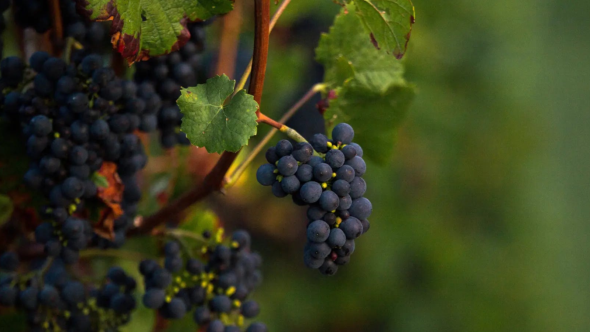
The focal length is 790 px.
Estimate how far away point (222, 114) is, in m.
0.443
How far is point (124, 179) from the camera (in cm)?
55.5
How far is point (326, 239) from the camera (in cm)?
45.2
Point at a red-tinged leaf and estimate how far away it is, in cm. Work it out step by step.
Location: (109, 200)
Endpoints: (106, 238), (112, 162)
Size in pixels = √((112 - 106)² + (238 - 162)²) = 76 px
Physical size ≈ 5.1 cm
Depth = focal length · physical size / size in pixels = 790 · 5.1 / 76 = 53.0 cm
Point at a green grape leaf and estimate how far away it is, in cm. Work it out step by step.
Location: (373, 116)
Endpoints: (329, 101), (399, 125)
Size in pixels = √((399 - 329)² + (125 - 101)²) = 74 px
Physical size ≈ 5.2 cm
Depth = focal length · physical size / size in pixels = 790 · 5.2 / 74 = 55.5 cm
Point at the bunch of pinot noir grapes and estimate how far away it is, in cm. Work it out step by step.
Location: (323, 192)
Endpoints: (309, 142), (343, 264)
Size in pixels = √((343 - 309)² + (264 - 142)²) = 127 px
Physical size ≈ 7.3 cm
Depth = focal length · physical size / size in pixels = 790 · 7.3 / 127 = 45.4 cm
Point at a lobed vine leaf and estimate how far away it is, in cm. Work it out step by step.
Location: (218, 115)
Endpoints: (181, 95), (254, 135)
Size in pixels = √((254 - 181)² + (135 - 95)²) = 83 px
Physical size ≈ 4.6 cm
Depth = focal length · physical size / size in pixels = 790 · 4.6 / 83 = 43.8 cm
